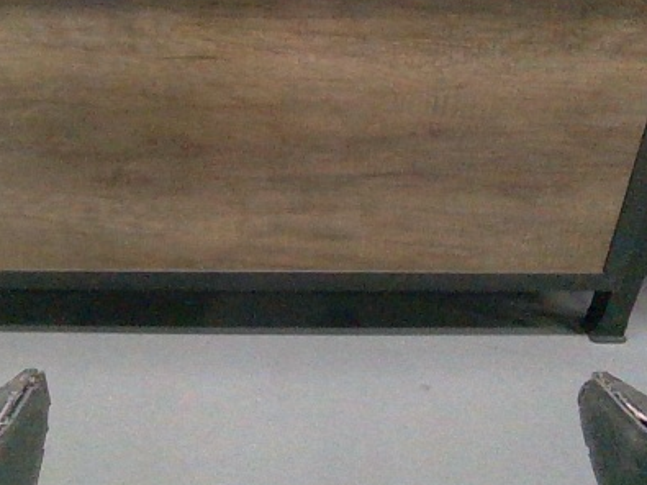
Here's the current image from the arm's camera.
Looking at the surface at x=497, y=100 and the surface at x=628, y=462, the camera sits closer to the surface at x=628, y=462.
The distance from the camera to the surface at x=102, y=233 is 824 millimeters.
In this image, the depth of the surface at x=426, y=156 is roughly 806 millimeters.
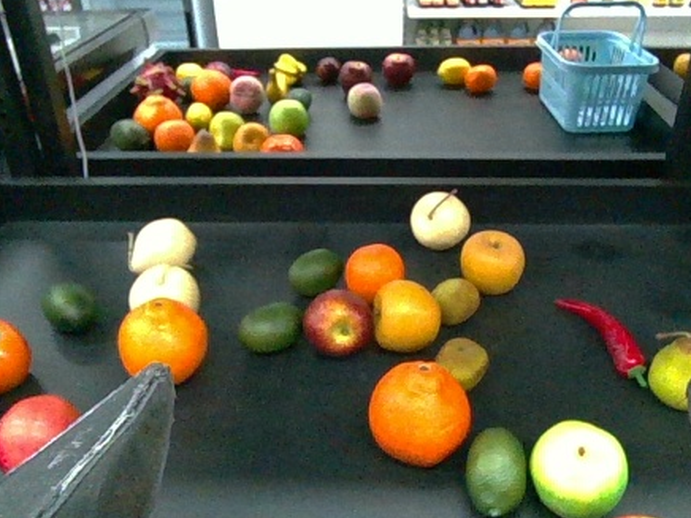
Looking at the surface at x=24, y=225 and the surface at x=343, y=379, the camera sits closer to the surface at x=343, y=379.
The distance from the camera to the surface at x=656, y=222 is 1005 millimeters.
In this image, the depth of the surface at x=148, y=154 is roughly 1135 millimeters.
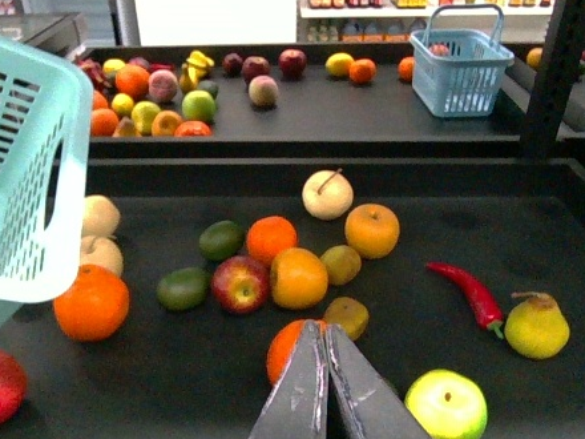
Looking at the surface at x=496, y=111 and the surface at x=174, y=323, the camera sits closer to the surface at x=174, y=323.
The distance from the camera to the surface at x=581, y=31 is 921 millimeters.
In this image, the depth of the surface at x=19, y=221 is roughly 563 millimeters.
